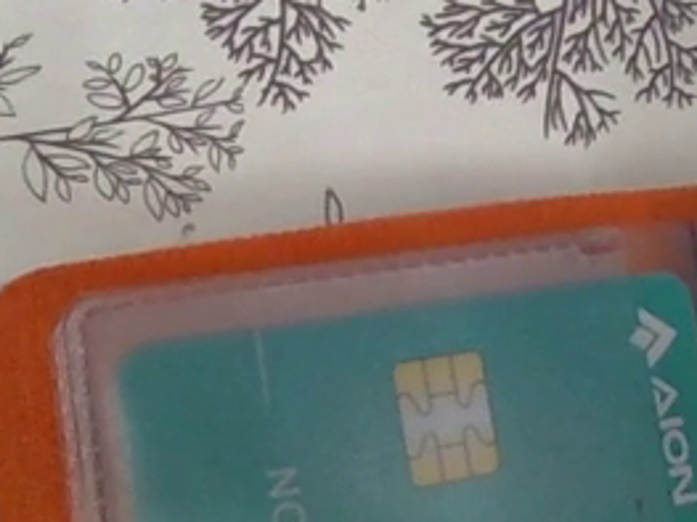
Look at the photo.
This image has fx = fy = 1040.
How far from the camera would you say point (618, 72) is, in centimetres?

11.6 centimetres.

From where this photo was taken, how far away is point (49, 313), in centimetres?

9.4 centimetres.

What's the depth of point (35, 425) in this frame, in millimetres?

92 millimetres.

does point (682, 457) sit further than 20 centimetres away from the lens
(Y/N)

N.

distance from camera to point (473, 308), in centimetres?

9.4 centimetres.

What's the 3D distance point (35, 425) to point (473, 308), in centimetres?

4.0 centimetres.

